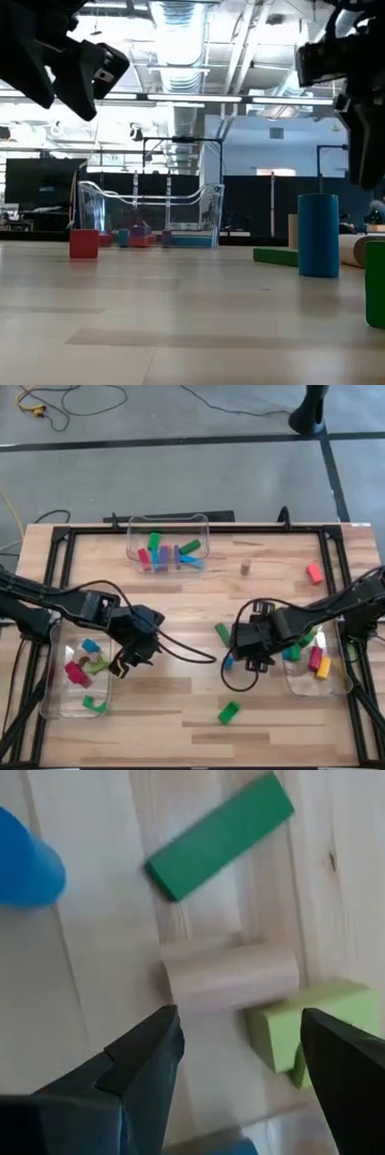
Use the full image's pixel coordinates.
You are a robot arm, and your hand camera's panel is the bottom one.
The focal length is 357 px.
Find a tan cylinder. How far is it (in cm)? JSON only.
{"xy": [229, 976], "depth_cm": 16.1}
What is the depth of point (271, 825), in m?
0.169
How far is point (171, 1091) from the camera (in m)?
0.094
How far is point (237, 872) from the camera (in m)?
0.182
